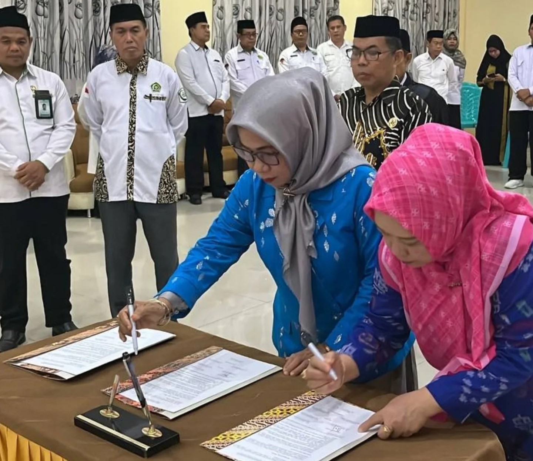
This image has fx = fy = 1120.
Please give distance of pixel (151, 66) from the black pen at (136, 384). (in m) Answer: It comes to 2.17 m.
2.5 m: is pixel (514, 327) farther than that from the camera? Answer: no
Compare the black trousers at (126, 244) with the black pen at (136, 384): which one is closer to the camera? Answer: The black pen, by the look of it.
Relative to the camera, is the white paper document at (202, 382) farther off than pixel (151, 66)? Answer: no
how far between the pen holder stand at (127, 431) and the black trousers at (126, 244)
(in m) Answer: Close to 2.09 m.
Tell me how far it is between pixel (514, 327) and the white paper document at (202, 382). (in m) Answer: Best guess: 0.60 m.
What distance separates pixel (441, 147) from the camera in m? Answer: About 1.86 m.
